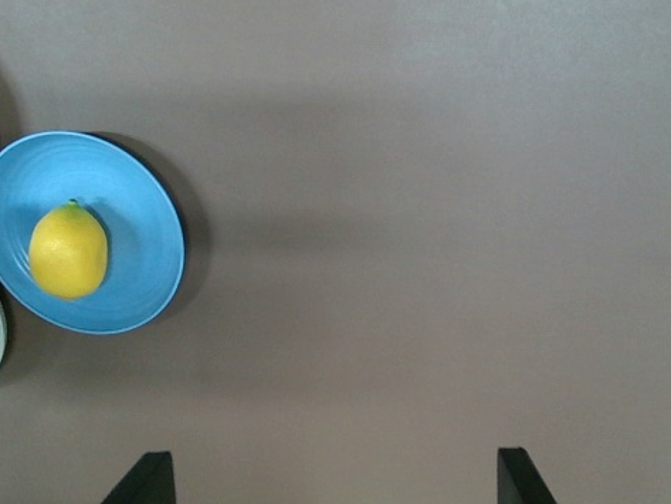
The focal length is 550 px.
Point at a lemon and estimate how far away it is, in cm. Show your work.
Position in the image: (68, 246)
Endpoints: (37, 223), (99, 284)
Size in the image = sqrt((99 - 37)^2 + (284 - 223)^2) = 87 px
Actual size: about 7.4 cm
Distance from the camera = focal length * actual size / size in the image = 550 * 7.4 / 87 = 46.8 cm
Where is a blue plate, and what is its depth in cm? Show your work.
Position in the image: (47, 169)
Endpoints: (0, 152), (158, 311)
Size in the image = sqrt((158 - 0)^2 + (311 - 152)^2) = 224 px
Actual size: about 19.9 cm
Distance from the camera = focal length * actual size / size in the image = 550 * 19.9 / 224 = 48.9 cm
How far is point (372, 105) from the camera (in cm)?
47.6
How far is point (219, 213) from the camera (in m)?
0.519
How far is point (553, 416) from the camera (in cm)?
56.7
